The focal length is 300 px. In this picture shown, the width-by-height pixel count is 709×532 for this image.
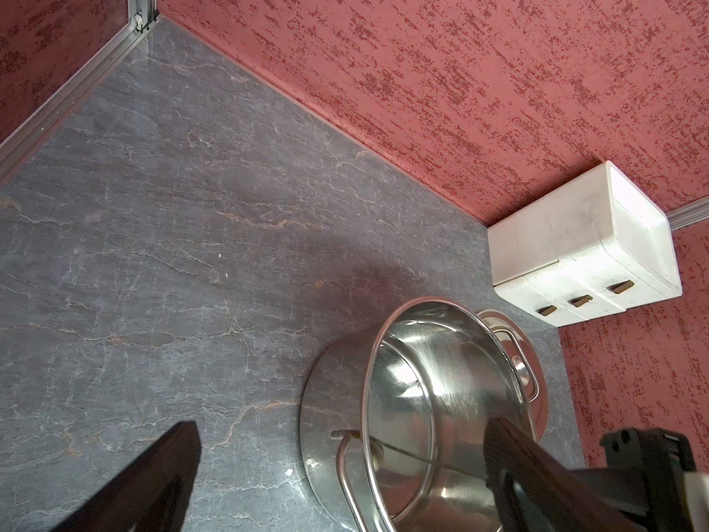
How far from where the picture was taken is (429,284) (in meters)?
0.633

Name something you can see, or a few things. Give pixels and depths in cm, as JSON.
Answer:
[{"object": "pot", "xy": [334, 382], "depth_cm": 34.4}]

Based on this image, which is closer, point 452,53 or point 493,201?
point 452,53

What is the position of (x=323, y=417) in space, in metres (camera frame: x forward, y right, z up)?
(0.342, -0.037, -0.163)

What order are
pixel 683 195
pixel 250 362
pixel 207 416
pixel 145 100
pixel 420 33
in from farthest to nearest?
pixel 683 195
pixel 420 33
pixel 145 100
pixel 250 362
pixel 207 416

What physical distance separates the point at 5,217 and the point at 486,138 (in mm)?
785

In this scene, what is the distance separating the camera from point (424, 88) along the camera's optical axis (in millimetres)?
594

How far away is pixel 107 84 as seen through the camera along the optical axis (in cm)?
41.4

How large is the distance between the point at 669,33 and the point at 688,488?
0.626 m

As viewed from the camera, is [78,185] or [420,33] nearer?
[78,185]

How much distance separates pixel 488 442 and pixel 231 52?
707 millimetres

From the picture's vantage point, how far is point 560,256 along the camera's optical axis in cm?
63.6

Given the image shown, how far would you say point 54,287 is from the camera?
0.307m

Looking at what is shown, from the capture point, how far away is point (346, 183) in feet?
1.994

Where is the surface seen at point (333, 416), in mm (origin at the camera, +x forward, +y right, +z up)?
(321, -23, -152)

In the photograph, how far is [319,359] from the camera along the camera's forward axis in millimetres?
433

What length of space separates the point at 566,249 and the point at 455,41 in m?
0.436

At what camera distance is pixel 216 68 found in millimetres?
534
